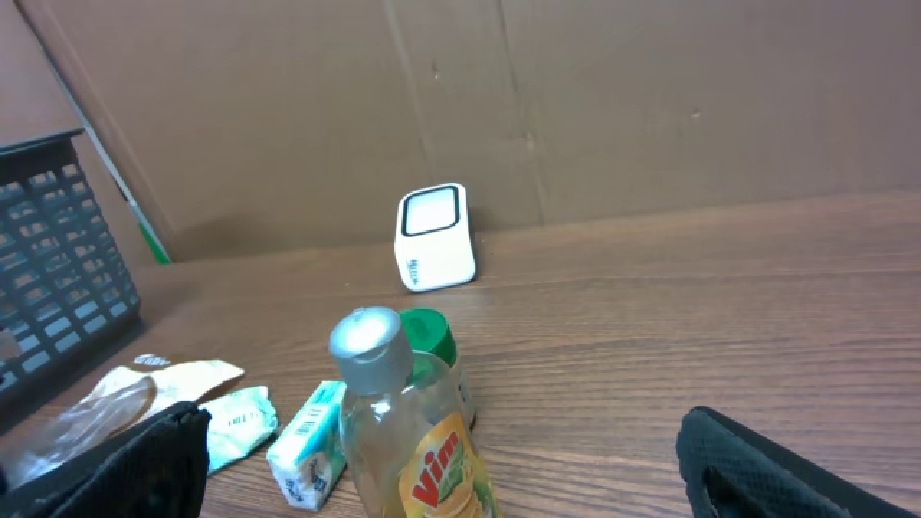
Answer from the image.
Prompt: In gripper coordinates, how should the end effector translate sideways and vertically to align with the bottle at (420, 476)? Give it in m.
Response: 0.016 metres to the left and 0.096 metres down

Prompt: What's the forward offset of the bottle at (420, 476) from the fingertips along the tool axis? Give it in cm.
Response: roughly 6.9 centimetres

